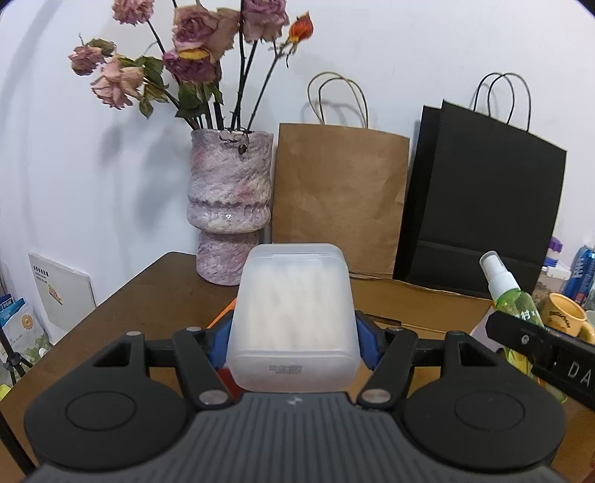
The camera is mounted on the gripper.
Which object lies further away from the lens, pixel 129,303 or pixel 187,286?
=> Pixel 187,286.
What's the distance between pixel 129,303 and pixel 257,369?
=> 13.2 inches.
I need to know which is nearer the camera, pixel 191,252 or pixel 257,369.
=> Pixel 257,369.
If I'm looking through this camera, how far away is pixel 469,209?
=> 13.1 inches.
